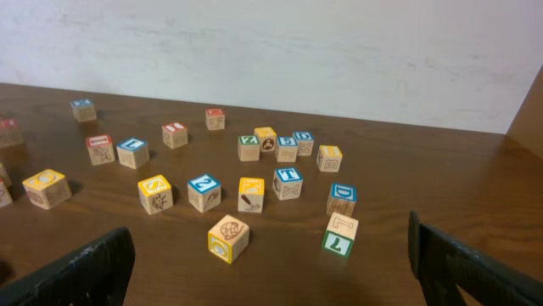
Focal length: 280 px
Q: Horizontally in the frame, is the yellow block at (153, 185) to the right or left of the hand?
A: Left.
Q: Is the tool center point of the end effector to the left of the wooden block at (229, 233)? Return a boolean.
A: False
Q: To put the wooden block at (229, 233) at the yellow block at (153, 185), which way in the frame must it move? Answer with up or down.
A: Up.
